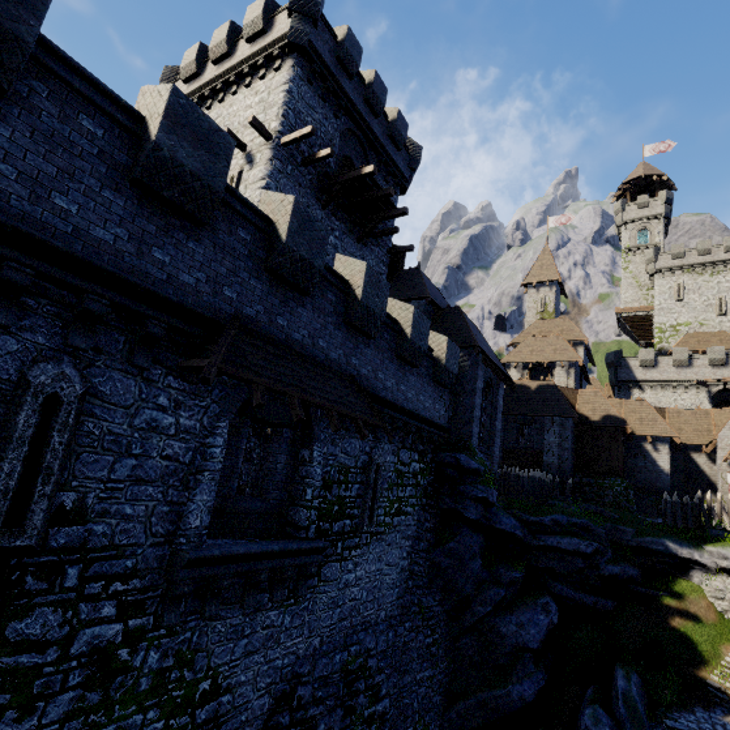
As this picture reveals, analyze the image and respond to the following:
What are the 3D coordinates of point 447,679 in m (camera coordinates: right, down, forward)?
(3.31, 12.62, 16.09)

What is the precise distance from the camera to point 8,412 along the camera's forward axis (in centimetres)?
600

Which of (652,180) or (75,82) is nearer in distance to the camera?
(75,82)

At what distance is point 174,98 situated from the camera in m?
7.30

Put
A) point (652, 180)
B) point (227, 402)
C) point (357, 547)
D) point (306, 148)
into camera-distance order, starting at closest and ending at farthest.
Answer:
point (227, 402), point (357, 547), point (306, 148), point (652, 180)

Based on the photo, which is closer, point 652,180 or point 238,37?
point 238,37

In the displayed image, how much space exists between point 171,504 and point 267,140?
633 inches

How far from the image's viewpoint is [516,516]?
20585 mm

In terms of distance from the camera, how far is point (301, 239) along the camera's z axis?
9.74 metres

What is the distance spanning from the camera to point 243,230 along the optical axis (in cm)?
905

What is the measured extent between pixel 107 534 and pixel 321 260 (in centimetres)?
710

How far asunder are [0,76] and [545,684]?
24030 mm

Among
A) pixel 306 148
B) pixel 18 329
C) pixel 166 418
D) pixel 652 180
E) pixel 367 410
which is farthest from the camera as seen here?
pixel 652 180

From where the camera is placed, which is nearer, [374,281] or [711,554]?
[374,281]

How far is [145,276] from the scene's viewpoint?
730 cm

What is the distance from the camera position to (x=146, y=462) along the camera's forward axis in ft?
24.9

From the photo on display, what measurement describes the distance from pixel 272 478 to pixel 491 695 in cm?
1341

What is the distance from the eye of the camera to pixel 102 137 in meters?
6.84

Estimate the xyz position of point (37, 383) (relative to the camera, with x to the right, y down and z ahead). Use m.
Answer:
(-4.72, 0.28, 6.19)

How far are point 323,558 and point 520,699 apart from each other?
11961mm

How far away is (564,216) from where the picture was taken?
1883 inches

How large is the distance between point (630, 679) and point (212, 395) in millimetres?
18602

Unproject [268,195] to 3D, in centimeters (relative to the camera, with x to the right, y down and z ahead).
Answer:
(-228, -402, 1022)
